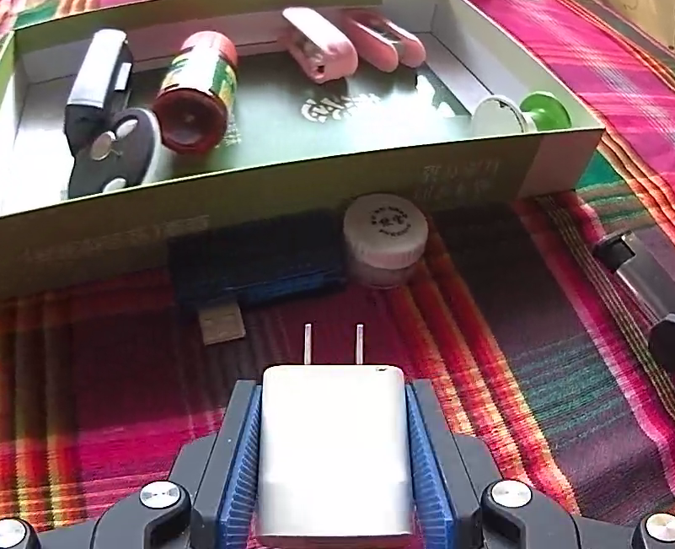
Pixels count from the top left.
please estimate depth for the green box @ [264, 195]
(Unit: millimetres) 154
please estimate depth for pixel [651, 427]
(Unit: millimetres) 144
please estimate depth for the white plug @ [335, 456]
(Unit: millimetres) 101
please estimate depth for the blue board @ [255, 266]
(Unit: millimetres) 153
